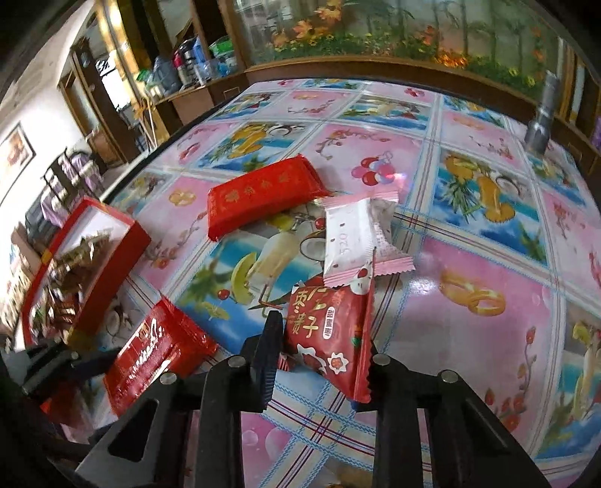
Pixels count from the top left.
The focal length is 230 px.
- more remote of pixel (371, 442) and the white sachet at (349, 240): white sachet at (349, 240)
- measured depth of the red flowered pouch at (331, 338) (cm): 7.5
- pixel (245, 406) camera depth (cm): 6.5
- pixel (234, 288) range from camera (cm): 15.1
- shallower of pixel (295, 61) and pixel (496, 335): pixel (496, 335)
